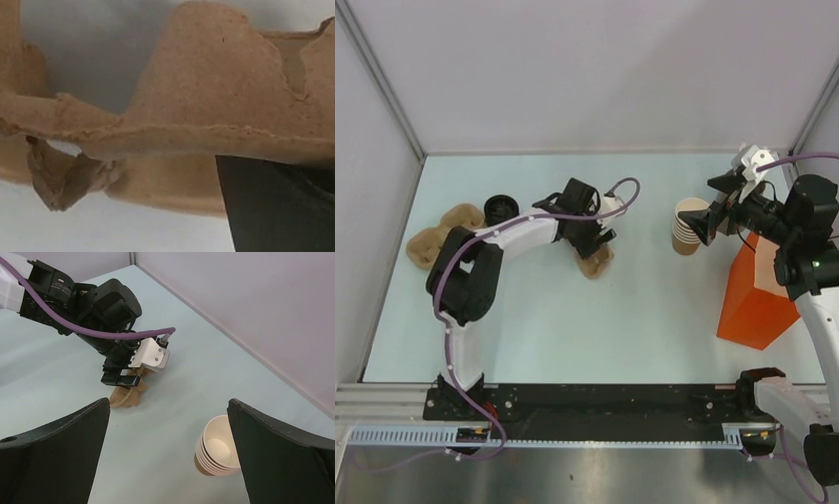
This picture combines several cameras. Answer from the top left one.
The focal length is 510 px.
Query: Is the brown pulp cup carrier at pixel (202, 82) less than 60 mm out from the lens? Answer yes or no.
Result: No
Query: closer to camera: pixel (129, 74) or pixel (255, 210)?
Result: Pixel (255, 210)
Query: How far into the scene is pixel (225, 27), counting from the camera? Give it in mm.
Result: 124 mm
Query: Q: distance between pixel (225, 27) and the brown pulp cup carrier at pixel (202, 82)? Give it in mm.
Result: 19 mm
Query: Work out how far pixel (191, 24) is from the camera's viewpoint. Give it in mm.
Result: 127 mm
